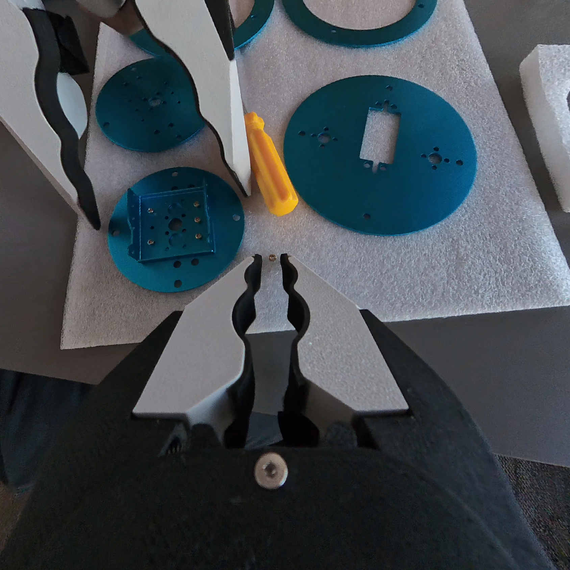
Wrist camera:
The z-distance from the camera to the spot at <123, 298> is 15 cm.
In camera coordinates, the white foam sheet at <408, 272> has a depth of 16 cm.
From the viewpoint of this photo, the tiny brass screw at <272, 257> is 16 cm away.
